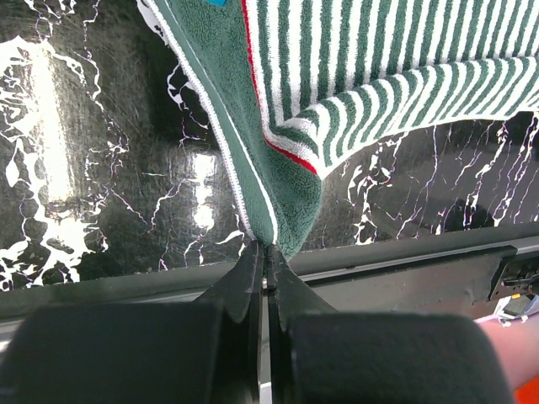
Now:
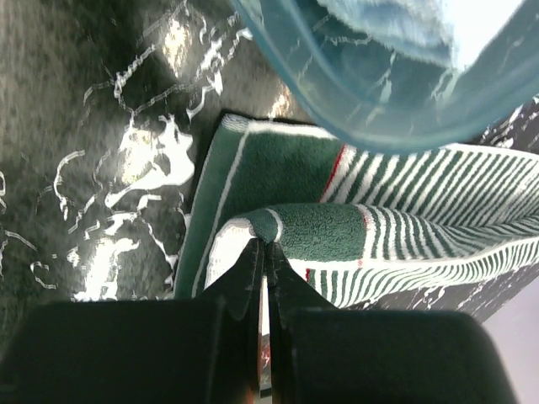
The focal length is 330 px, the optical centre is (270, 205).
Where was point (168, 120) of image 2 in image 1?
out of view
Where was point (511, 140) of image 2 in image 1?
out of view
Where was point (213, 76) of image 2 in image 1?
out of view
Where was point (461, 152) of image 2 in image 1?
out of view
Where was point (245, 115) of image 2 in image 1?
out of view
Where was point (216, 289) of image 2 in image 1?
on the gripper
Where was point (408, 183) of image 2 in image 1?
out of view
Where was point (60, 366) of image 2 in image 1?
on the gripper
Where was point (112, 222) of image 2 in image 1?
out of view
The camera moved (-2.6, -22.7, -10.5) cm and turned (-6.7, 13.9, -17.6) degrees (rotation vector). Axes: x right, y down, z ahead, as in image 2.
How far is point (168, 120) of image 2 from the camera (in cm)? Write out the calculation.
Same point in image 1: out of view, so can't triangulate
Depth by eye ≈ 15.5 cm
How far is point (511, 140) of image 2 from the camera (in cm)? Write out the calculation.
Same point in image 1: out of view, so can't triangulate
Depth by eye ≈ 30.0 cm
